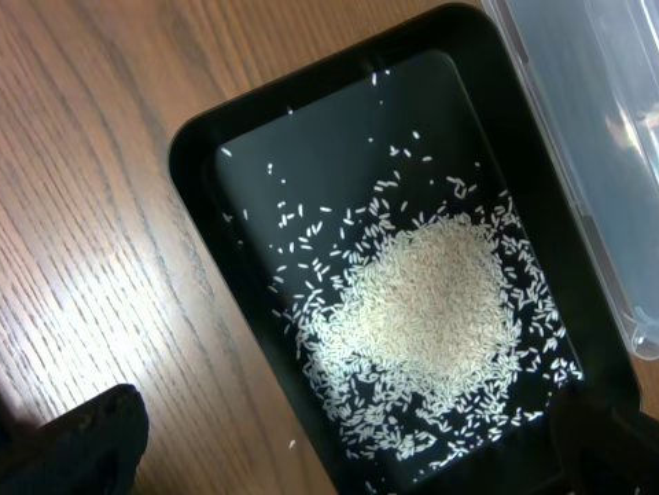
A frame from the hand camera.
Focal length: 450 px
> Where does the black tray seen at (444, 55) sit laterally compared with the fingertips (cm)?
5.9 centimetres right
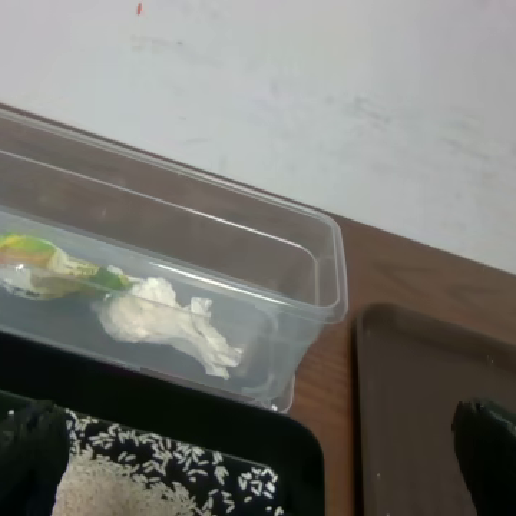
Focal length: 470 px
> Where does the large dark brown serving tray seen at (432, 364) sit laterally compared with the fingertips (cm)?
15.9 centimetres right
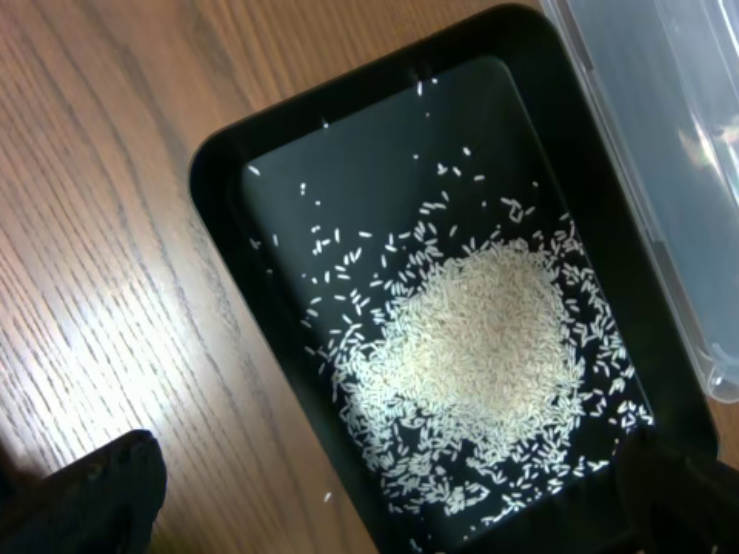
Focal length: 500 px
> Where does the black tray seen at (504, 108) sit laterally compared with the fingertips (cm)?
6.3 centimetres right
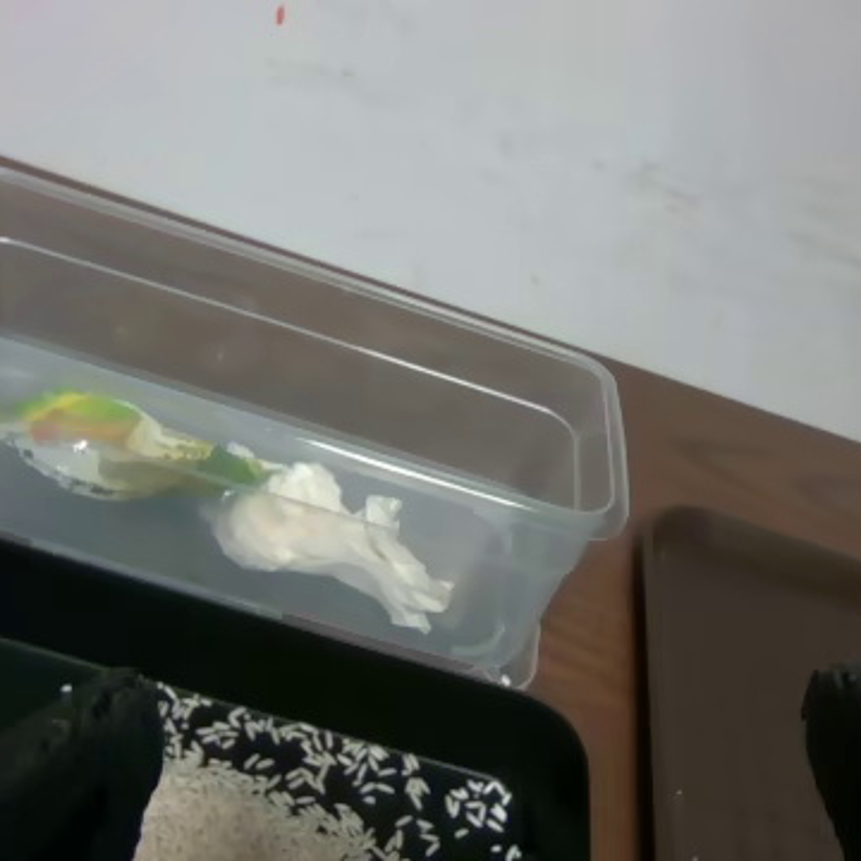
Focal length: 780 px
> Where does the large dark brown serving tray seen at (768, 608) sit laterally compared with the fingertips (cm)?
15.9 centimetres right
